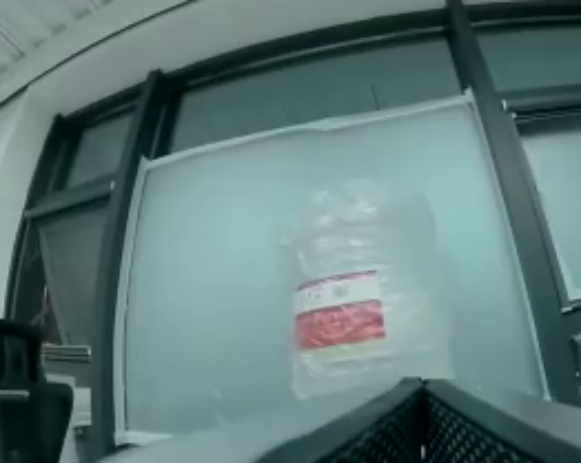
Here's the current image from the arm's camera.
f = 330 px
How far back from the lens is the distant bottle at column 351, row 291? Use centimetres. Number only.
46.1

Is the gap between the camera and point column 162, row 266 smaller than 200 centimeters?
Yes.

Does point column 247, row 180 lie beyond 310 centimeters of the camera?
No.

